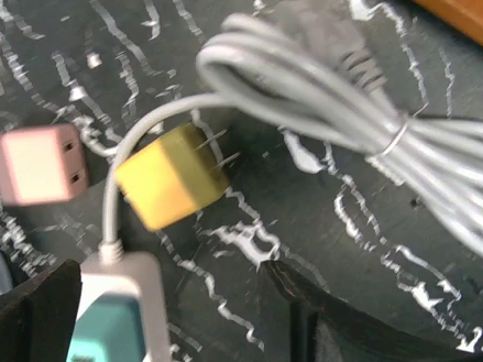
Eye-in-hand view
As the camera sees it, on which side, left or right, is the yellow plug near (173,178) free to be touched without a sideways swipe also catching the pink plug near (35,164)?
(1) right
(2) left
1

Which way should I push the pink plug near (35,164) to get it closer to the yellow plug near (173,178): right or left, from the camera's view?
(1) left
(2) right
2

